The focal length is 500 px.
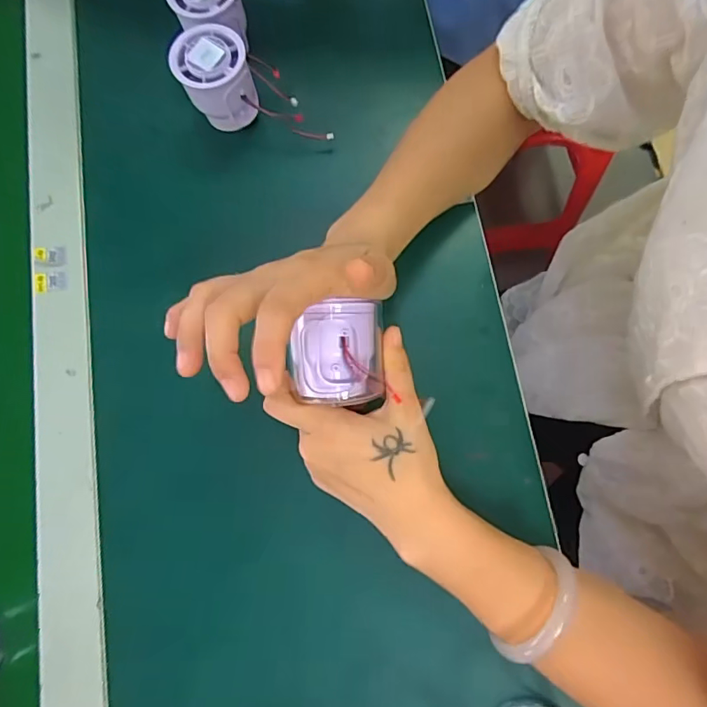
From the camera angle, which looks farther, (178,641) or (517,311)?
(517,311)

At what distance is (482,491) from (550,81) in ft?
0.87

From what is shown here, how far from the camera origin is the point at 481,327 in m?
0.36

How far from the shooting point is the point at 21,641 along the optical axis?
37.1 cm

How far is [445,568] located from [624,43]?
305 mm

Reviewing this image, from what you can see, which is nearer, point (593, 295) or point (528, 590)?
point (528, 590)

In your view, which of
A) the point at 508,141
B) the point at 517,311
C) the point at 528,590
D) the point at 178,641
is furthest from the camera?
the point at 517,311

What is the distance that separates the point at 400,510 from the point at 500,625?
0.08 m

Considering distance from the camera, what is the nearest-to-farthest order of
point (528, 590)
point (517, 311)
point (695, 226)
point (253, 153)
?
point (695, 226) < point (528, 590) < point (253, 153) < point (517, 311)

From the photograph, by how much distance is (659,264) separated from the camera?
10.45 inches

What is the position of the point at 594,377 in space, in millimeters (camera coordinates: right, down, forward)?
(214, 21, 433)

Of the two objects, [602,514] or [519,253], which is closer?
[602,514]

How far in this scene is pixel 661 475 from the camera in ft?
1.24

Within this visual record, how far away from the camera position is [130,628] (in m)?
0.32

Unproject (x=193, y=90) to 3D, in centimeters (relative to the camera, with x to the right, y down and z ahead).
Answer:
(-11.2, -18.6, 36.2)

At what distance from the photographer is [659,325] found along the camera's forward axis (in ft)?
0.89

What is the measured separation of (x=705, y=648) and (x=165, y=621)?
1.036 feet

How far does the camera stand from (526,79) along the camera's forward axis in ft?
1.05

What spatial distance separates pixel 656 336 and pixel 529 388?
0.21 metres

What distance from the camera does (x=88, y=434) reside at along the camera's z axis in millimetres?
358

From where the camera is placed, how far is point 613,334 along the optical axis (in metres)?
0.42

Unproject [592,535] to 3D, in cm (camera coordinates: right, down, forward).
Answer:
(23.5, 17.7, 47.9)

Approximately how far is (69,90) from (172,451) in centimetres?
31.5
